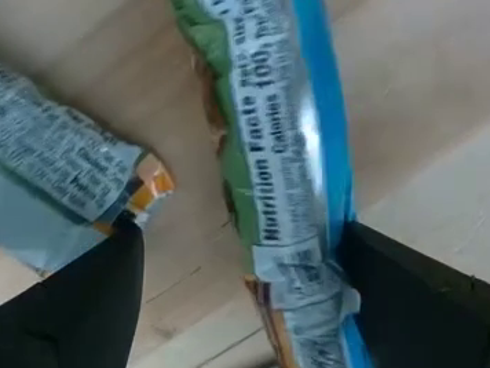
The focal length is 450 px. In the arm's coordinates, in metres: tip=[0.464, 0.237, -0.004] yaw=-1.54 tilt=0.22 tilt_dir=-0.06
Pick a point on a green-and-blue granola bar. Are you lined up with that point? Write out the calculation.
Green-and-blue granola bar: at (273, 133)
Where the gripper would land: (252, 245)
Error right in the image ≈ 0.000 m
Error up in the image ≈ 0.028 m
Image right, in the arm's axes = (cos(yaw), sin(yaw)) = (cos(-1.54), sin(-1.54)) = (0.031, -1.000)
Image up, in the arm's axes = (-sin(yaw), cos(yaw)) = (1.000, 0.031)
Move = error right · image right + error up · image up = 0.000 · (0.031, -1.000) + 0.028 · (1.000, 0.031) = (0.028, 0.001) m
New position = tip + move = (0.464, 0.237) + (0.028, 0.001) = (0.492, 0.238) m
Distance to move = √(0.028² + 0.001²) = 0.028 m
Lined up (within 0.02 m)? 0.028 ≥ 0.02, so no
